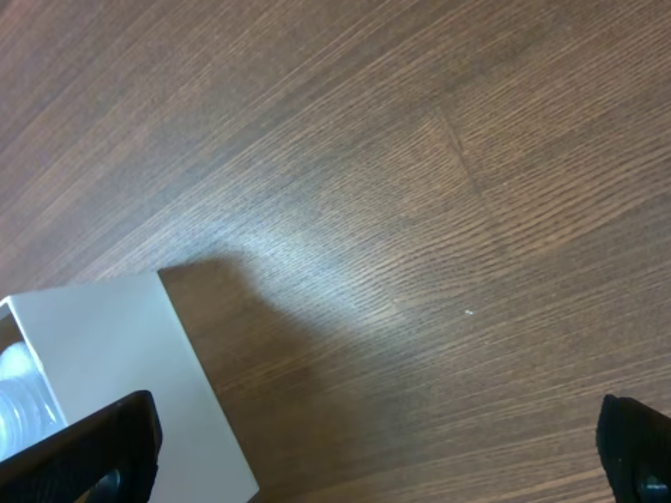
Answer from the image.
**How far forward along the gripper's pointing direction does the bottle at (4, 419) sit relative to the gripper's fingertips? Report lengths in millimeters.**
around 109 mm

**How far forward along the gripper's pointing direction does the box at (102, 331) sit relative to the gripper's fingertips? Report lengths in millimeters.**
around 171 mm

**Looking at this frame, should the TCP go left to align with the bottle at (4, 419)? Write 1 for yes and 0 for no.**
1

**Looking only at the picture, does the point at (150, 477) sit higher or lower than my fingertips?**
lower

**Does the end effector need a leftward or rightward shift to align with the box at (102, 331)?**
left

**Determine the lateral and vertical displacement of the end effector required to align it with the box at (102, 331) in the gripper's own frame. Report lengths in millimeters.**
187 mm left and 100 mm down

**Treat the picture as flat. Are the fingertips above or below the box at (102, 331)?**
below

